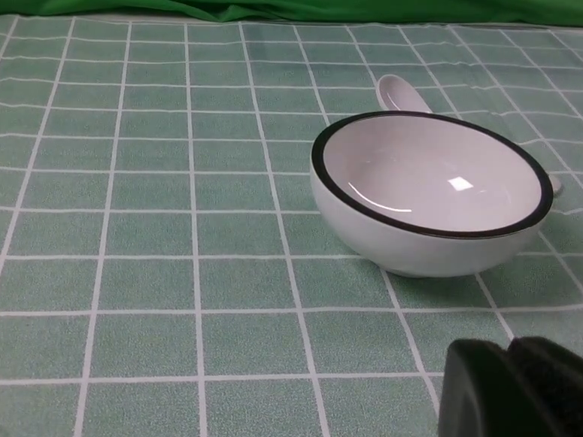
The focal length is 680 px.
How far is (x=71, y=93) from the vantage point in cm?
47.1

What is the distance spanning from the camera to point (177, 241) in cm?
35.5

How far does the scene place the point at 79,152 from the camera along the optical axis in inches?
16.22

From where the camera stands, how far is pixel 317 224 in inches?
14.94

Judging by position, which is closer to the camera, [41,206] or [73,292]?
[73,292]

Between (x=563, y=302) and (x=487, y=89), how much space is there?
235 mm

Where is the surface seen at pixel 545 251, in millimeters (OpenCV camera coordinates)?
(136, 18, 381)

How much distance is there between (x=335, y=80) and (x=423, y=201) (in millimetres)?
195

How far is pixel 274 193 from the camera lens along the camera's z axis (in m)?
0.399

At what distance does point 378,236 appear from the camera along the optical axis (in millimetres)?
303

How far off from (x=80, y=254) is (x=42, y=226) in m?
0.031

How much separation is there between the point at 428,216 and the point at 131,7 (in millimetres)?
383

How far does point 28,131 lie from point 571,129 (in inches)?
14.67

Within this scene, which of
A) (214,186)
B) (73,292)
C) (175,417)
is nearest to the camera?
(175,417)

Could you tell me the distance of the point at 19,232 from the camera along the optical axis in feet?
1.132

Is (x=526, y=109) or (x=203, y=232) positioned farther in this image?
(x=526, y=109)

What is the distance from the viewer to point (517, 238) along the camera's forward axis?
1.003 ft

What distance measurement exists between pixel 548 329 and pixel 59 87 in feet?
1.157

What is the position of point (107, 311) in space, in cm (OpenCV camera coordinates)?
(-8.5, 4.3, 30.8)

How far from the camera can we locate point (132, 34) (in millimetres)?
563

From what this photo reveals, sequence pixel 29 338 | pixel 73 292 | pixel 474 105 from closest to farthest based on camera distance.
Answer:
pixel 29 338
pixel 73 292
pixel 474 105

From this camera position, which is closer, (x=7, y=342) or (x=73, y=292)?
(x=7, y=342)

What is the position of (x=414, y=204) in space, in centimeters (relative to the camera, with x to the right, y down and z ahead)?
(6.4, -0.7, 36.1)
